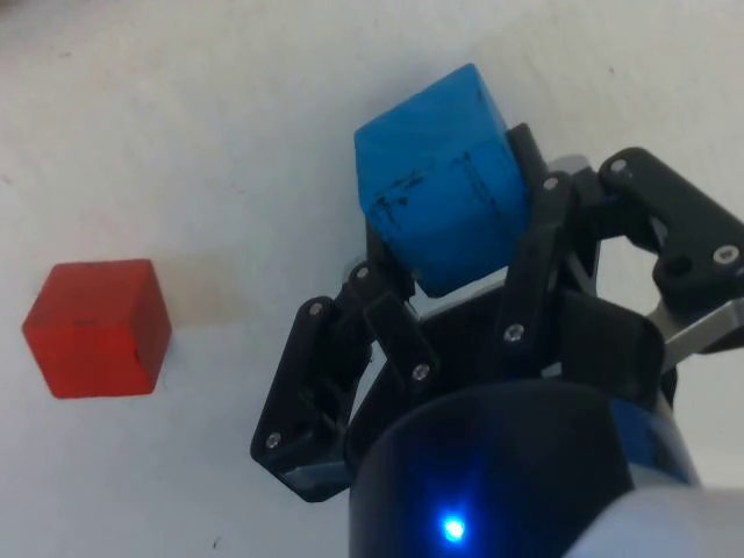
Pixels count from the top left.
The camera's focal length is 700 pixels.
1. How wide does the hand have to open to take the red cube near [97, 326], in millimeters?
Probably around 74 mm.
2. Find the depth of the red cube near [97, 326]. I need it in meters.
Its depth is about 0.321 m.
